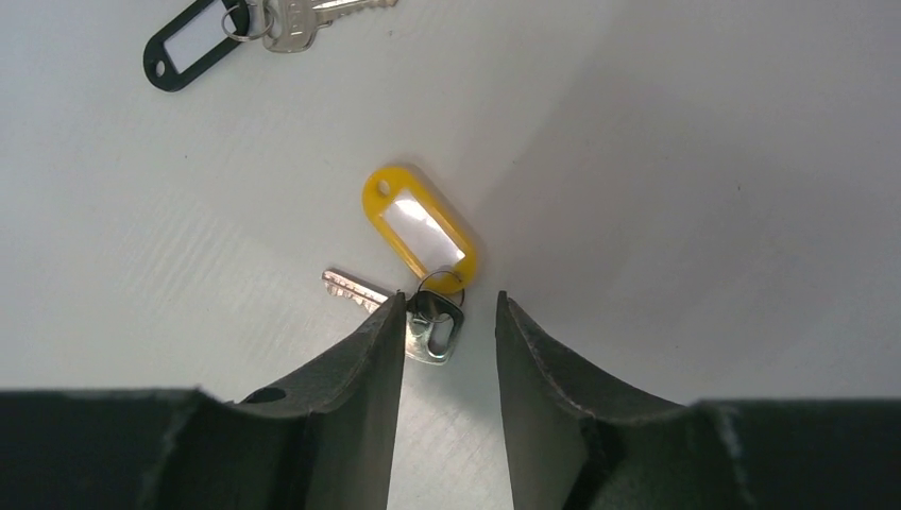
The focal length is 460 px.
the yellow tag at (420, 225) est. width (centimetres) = 2
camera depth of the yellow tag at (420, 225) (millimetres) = 156
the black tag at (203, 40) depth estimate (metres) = 0.17
